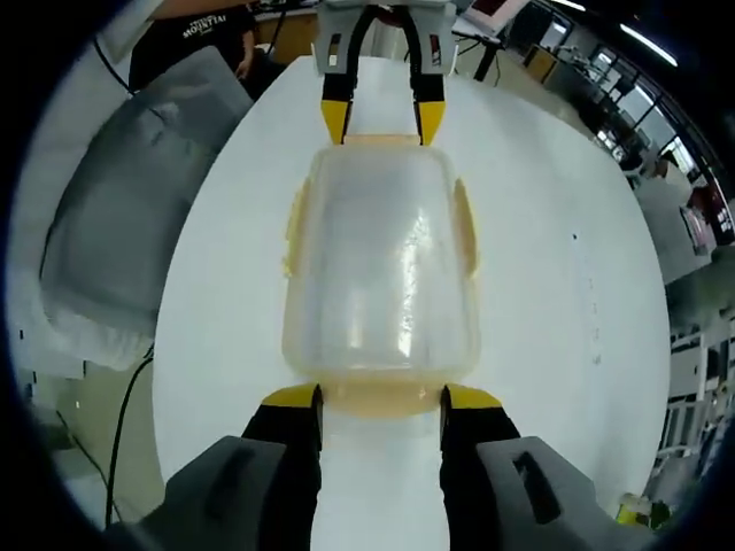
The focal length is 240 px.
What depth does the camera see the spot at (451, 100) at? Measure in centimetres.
38.6 centimetres.

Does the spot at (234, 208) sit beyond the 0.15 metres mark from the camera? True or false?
True.

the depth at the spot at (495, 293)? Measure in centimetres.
25.5 centimetres.

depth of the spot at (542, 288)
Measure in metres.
0.266 metres.

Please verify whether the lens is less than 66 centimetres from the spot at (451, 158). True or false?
True.

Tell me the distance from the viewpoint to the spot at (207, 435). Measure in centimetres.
16.8 centimetres.

